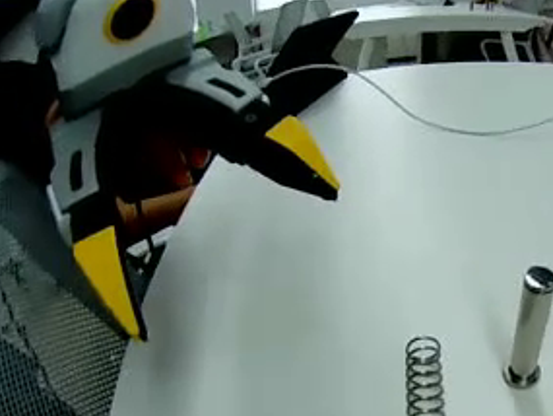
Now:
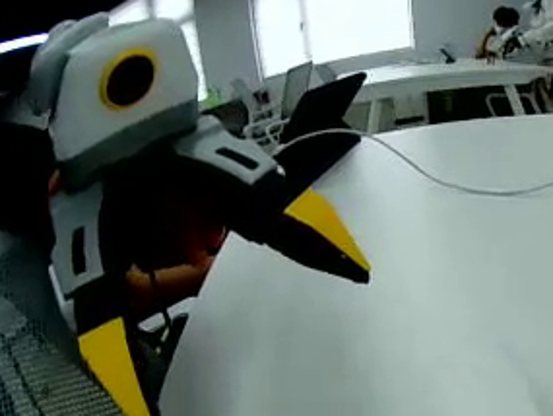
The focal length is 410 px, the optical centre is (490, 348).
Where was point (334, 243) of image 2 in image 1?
[309, 165]
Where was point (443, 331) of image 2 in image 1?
[404, 254]
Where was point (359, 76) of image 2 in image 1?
[352, 14]
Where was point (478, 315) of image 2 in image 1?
[438, 242]
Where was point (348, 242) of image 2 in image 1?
[322, 164]
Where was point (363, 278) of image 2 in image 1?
[332, 196]
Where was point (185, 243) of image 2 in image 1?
[171, 171]
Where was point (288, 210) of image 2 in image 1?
[268, 133]
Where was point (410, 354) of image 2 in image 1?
[372, 273]
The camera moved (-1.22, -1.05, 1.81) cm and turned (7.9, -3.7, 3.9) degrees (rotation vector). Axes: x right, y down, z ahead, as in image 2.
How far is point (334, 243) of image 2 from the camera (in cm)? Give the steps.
In image 1: (309, 165)
Lens distortion: too large to triangulate
Depth by eye ≈ 15.4 cm
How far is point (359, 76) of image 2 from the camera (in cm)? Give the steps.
In image 1: (352, 14)
Lens distortion: too large to triangulate
Depth by eye ≈ 50.0 cm
